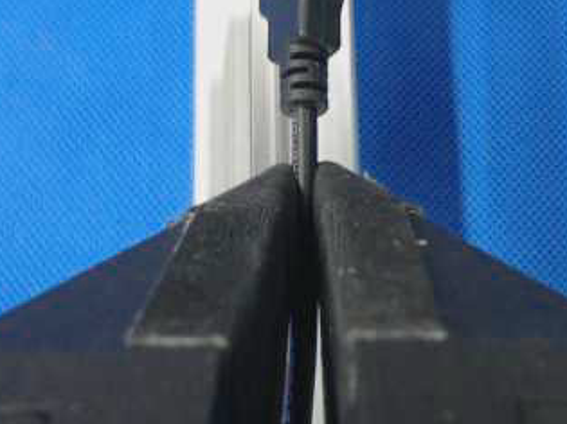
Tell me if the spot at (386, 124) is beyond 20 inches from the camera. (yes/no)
No
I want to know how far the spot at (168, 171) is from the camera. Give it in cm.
About 23.2 centimeters
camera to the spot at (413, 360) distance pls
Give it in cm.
About 8.1 centimeters
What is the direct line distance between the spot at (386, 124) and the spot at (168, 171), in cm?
About 4.5 centimeters
